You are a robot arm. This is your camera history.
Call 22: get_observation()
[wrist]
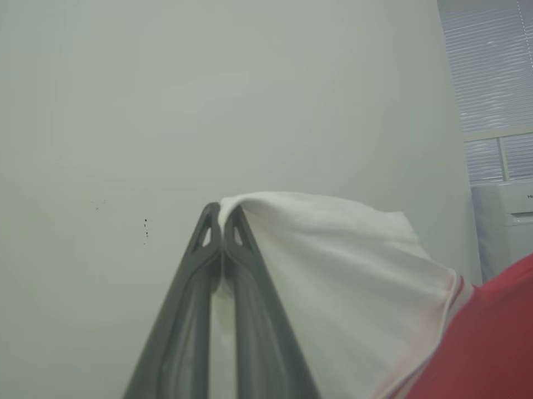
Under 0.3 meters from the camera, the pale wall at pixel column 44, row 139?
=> no
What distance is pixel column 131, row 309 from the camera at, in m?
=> Close to 0.476 meters.
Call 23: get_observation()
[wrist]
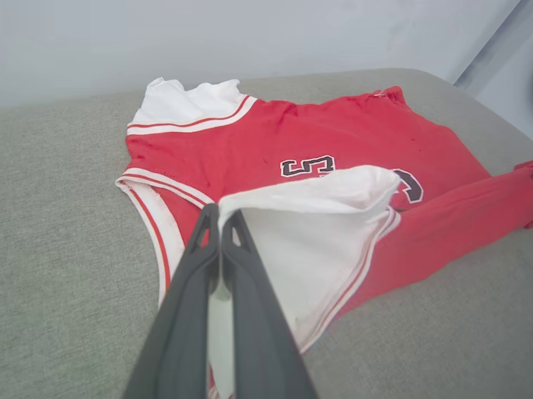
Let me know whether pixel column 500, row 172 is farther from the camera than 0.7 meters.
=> no
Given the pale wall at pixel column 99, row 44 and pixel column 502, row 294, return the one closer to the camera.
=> The closer one is pixel column 502, row 294.
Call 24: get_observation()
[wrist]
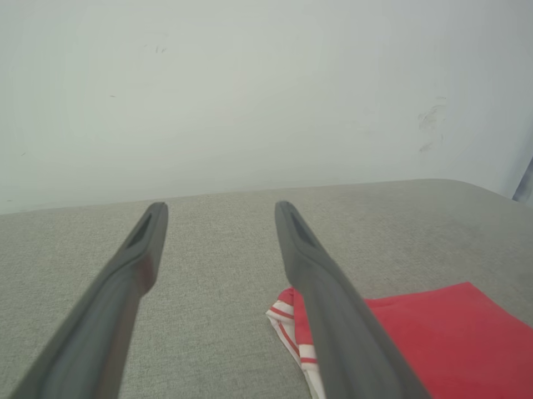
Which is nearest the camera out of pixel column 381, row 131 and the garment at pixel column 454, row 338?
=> The garment at pixel column 454, row 338.
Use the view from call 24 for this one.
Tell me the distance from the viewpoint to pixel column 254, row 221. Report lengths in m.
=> Maybe 0.412 meters.
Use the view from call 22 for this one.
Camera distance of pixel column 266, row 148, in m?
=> I'd say 0.622 meters.
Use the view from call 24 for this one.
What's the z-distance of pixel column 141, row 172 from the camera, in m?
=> Its depth is about 0.623 meters.
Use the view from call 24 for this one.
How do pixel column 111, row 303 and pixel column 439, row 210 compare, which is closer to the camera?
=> It looks like pixel column 111, row 303 is nearer.
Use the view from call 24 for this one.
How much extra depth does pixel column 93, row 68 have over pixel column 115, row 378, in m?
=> The gap is 0.437 meters.
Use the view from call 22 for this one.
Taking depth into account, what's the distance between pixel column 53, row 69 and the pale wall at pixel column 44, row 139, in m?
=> That's roughly 0.128 meters.
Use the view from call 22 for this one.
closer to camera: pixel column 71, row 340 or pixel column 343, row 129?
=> Pixel column 71, row 340, I think.
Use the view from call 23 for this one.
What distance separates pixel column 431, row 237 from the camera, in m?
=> I'd say 0.270 meters.
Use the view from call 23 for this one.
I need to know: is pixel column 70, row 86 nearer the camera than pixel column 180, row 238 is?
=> no
